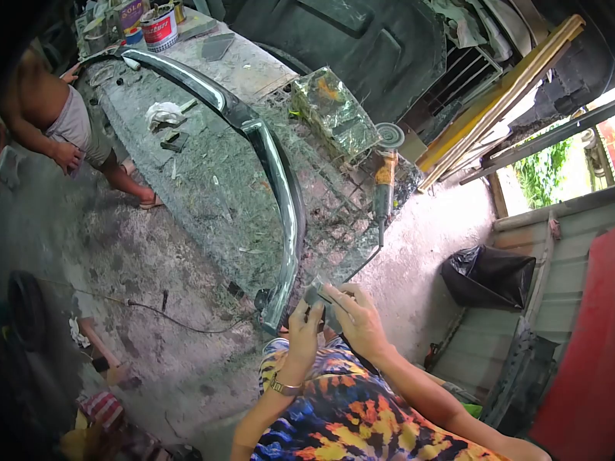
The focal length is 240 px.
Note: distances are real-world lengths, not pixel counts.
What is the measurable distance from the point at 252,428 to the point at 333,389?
16.9 centimetres

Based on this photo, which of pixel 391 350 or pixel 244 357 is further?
pixel 244 357

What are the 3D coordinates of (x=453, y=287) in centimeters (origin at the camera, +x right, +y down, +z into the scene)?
(114.1, 45.2, 155.6)

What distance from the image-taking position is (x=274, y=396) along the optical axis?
0.331 metres

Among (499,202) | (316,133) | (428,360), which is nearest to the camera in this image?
(316,133)

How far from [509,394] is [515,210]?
7.280 feet

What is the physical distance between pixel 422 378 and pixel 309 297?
250 millimetres

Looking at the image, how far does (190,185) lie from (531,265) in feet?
6.350

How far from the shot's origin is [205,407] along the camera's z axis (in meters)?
1.112

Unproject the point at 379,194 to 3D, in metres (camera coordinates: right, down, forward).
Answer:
(0.185, -0.095, 0.582)

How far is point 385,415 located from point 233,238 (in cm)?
49.7

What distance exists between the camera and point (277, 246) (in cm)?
58.2

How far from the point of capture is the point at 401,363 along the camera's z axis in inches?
13.02

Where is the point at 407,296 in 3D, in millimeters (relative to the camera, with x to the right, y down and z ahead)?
(690, 465, 1499)

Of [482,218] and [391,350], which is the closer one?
[391,350]

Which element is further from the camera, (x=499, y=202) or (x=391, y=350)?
(x=499, y=202)

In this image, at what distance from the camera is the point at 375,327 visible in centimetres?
34.7

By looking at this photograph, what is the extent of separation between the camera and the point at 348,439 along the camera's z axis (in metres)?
0.216

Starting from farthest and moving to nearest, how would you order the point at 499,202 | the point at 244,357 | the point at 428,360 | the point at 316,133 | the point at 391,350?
the point at 499,202 → the point at 428,360 → the point at 244,357 → the point at 316,133 → the point at 391,350

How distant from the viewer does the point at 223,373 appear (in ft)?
3.937

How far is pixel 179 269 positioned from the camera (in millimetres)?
1268

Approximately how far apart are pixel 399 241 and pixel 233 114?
4.463ft

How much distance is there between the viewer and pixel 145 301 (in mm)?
1175
